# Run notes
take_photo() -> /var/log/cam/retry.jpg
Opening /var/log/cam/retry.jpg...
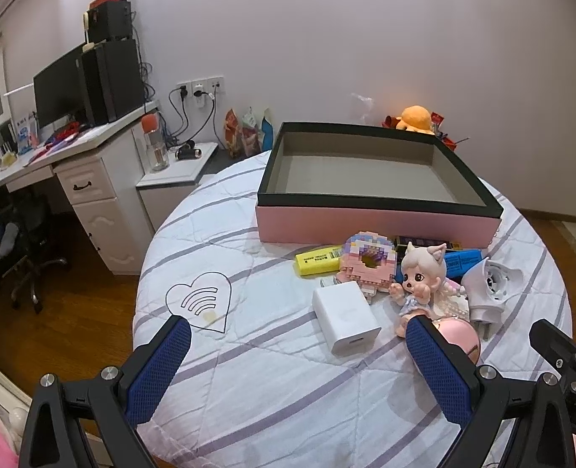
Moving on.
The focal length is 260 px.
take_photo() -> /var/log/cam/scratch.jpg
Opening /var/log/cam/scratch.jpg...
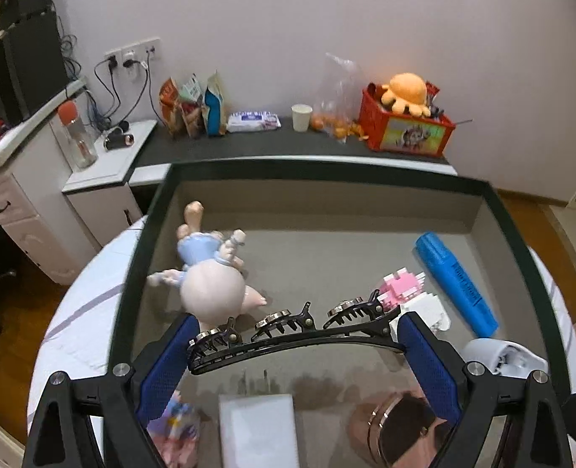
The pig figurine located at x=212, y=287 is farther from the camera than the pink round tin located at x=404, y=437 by 6.1 cm.
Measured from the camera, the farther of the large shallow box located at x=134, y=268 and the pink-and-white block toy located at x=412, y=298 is the pink-and-white block toy.
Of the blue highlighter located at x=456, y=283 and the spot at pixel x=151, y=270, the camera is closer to the spot at pixel x=151, y=270.
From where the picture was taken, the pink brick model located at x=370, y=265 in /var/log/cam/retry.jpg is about 23.0 cm away.
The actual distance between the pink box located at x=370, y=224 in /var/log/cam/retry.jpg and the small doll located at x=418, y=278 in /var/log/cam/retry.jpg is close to 8.3 cm.
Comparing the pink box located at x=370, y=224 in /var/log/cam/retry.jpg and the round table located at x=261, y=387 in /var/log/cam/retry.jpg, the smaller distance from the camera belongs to the round table.
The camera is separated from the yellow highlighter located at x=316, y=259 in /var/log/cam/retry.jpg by 24.4 cm.
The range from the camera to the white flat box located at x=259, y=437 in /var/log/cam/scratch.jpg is 10.1 cm.
